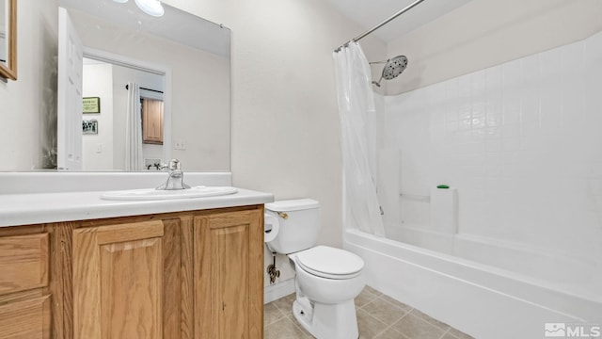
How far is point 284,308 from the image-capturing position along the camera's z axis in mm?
1617

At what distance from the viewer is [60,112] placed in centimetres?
107

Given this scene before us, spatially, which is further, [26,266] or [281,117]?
[281,117]

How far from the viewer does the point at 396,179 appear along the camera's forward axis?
2.48 meters

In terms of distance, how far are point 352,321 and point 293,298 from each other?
604 millimetres

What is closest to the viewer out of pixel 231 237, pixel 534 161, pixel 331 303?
pixel 231 237

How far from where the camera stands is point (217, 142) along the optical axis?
1.48 metres

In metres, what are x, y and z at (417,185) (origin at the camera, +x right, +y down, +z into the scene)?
(1.18, 0.16, 2.38)

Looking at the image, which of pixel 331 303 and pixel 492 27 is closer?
pixel 331 303

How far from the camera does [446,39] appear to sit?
217 cm

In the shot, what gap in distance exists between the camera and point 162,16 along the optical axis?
1324 millimetres

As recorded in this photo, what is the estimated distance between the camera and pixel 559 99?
1.60 m

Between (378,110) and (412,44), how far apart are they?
0.73 metres

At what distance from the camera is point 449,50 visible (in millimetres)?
2162

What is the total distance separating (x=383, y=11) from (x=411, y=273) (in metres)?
2.21

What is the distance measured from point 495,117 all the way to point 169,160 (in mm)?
2404

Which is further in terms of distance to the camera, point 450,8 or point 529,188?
point 450,8

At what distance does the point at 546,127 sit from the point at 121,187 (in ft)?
8.86

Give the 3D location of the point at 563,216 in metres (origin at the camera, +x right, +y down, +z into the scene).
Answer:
(1.76, 0.31, 1.56)

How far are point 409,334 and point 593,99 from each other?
6.06 ft

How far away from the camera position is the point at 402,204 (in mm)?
2492

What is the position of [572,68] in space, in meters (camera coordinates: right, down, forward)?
(1.80, -0.67, 1.55)

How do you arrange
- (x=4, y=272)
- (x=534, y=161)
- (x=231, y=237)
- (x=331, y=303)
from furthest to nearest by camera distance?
(x=534, y=161), (x=331, y=303), (x=231, y=237), (x=4, y=272)
